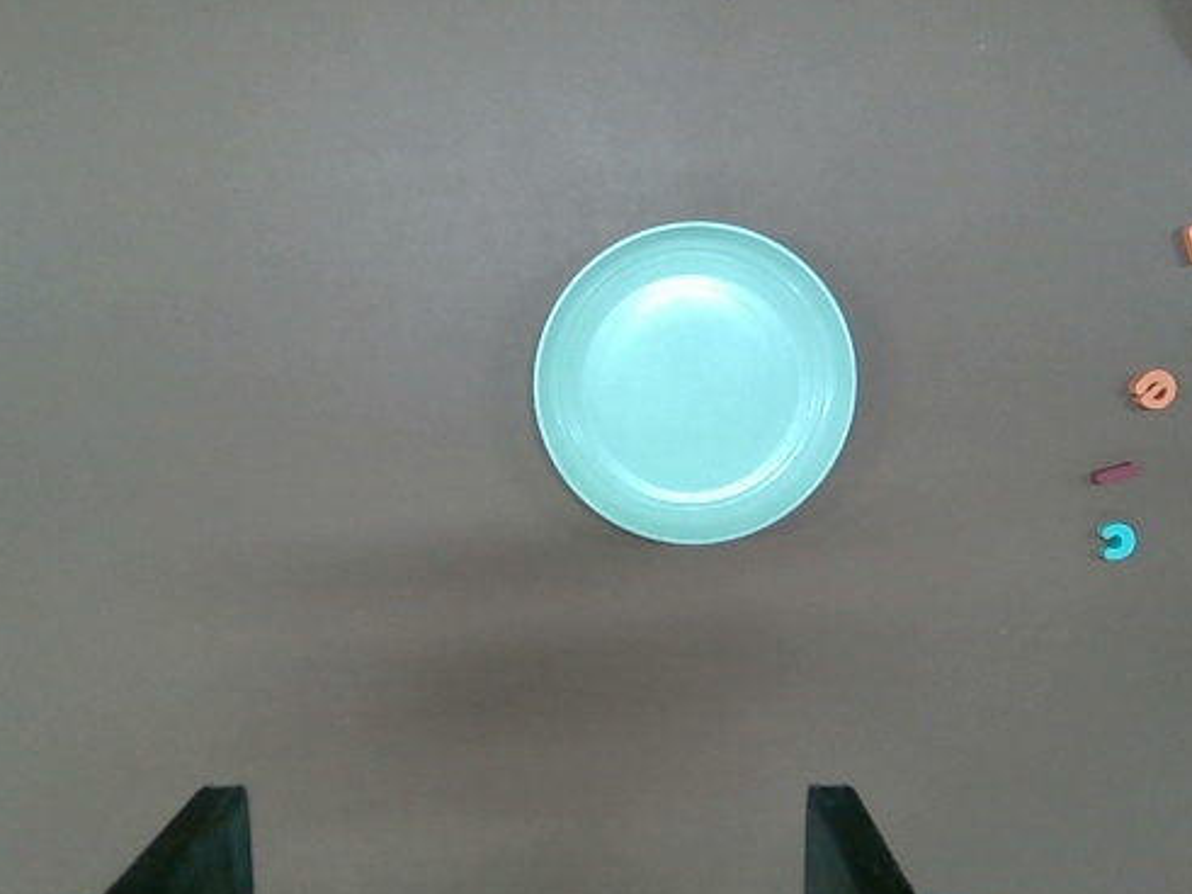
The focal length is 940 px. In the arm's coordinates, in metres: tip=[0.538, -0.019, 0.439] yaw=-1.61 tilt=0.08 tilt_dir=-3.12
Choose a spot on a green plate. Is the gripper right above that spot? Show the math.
Green plate: at (693, 365)
Spot straight below the gripper: (570, 439)
Offset right in the picture ≈ 0.078 m
Offset up in the picture ≈ 0.043 m
Picture right, in the arm's axes = (cos(yaw), sin(yaw)) = (cos(-1.61), sin(-1.61)) = (-0.039, -0.999)
Picture up, in the arm's axes = (-sin(yaw), cos(yaw)) = (0.999, -0.039)
Move = offset right × picture right + offset up × picture up = 0.078 × (-0.039, -0.999) + 0.043 × (0.999, -0.039) = (0.040, -0.080) m
Target = tip + move = (0.538, -0.019) + (0.040, -0.080) = (0.578, -0.099) m
Distance to move = √(0.040² + (-0.080)²) = 0.089 m
Lined up (within 0.02 m)? 0.089 ≥ 0.02, so no
